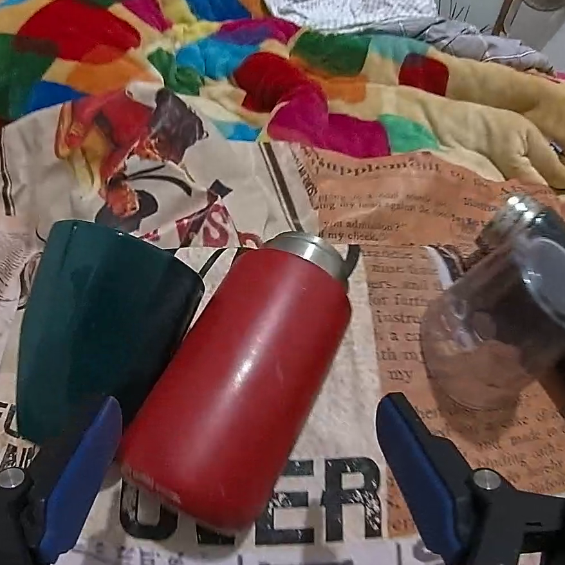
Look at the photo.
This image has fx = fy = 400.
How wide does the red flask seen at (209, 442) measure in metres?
About 0.056 meters

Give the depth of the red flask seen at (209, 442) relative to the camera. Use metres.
About 0.125 meters

